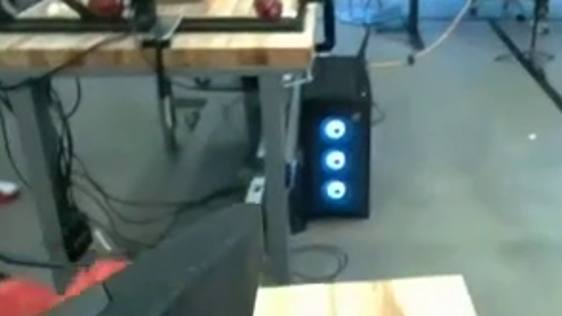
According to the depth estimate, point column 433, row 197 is 232 cm from the camera.
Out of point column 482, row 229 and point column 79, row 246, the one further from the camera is point column 482, row 229.
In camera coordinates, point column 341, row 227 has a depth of 219 cm.
